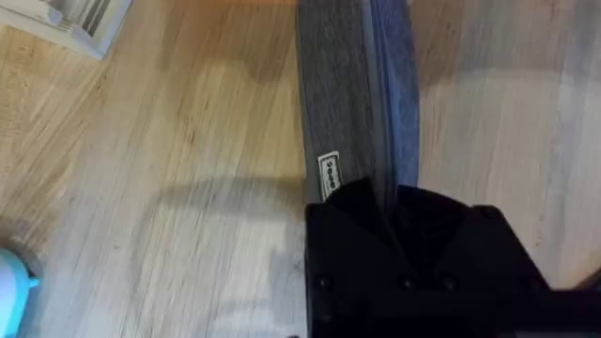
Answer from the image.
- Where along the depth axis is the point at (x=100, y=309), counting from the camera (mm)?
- 257 millimeters
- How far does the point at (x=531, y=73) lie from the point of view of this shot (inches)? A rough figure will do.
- 11 inches
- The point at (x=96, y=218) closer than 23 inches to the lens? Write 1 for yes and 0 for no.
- 1
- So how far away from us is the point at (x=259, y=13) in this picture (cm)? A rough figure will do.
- 29 centimeters
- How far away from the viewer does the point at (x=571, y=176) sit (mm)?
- 279 millimeters
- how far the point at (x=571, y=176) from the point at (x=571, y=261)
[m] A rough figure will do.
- 0.07 meters
